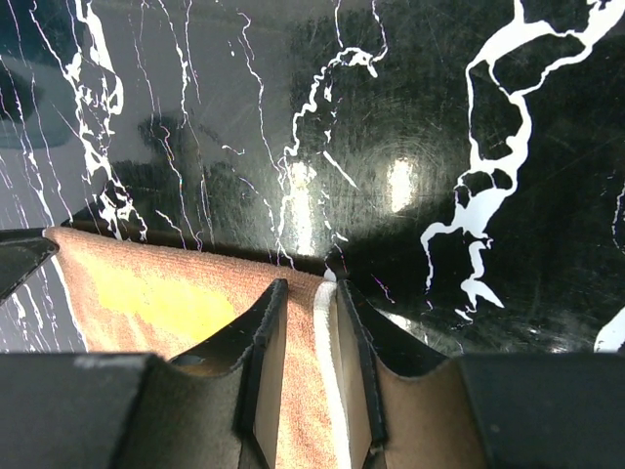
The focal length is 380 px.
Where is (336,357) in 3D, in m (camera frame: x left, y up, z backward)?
(-0.008, -0.049, -0.159)

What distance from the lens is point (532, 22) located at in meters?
0.09

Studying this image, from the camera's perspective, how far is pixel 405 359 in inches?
2.89

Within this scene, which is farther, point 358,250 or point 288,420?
point 288,420

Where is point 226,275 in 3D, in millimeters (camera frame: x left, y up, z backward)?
(43, -17, -182)

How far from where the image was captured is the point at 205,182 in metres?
0.18

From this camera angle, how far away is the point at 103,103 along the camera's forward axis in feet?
0.68

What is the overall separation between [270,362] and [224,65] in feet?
0.38

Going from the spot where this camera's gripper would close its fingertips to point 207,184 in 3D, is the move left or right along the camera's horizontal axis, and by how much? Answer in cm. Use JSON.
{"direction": "left", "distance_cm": 4.9}

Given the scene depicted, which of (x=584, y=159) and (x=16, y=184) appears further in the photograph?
(x=16, y=184)

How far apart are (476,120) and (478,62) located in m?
0.01

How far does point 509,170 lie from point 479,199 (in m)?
0.01

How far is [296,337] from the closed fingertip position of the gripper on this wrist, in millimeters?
31

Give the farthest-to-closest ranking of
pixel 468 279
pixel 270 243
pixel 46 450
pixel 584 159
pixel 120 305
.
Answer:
pixel 120 305, pixel 270 243, pixel 468 279, pixel 584 159, pixel 46 450

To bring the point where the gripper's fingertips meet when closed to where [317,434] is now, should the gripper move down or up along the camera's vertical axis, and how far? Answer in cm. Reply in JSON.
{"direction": "down", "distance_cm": 7.7}

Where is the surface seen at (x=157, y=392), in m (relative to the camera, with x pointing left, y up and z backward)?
(0.016, -0.015, -0.037)

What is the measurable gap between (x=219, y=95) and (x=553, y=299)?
0.464ft

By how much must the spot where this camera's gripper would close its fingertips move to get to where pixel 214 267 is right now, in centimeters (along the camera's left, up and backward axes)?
(4.8, 0.6, -3.7)

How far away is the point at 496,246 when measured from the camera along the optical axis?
0.12m

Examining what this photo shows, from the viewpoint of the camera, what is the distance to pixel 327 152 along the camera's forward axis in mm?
137

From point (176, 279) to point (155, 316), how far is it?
0.04 metres

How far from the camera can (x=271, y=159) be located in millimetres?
152

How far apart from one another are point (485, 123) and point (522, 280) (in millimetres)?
47

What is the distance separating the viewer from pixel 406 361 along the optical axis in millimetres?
72

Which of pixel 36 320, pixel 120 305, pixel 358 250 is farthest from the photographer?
pixel 36 320

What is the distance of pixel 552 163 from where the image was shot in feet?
0.33
